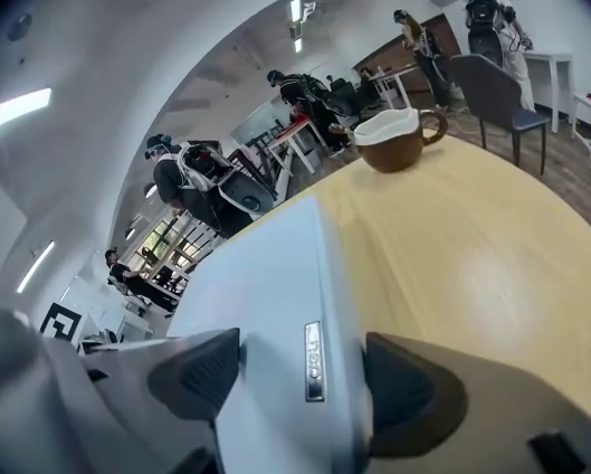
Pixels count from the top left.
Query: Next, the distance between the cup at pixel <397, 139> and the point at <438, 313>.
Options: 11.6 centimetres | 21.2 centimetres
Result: 21.2 centimetres
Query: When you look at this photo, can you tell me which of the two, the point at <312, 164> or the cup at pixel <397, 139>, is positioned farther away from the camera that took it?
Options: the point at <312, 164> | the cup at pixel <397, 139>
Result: the point at <312, 164>
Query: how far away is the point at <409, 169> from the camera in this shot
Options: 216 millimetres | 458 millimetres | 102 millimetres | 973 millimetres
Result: 216 millimetres
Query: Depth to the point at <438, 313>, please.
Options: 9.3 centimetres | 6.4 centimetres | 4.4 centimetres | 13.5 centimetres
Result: 9.3 centimetres
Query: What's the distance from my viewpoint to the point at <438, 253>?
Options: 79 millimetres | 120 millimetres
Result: 120 millimetres
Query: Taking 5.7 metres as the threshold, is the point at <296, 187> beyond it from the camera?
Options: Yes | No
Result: No
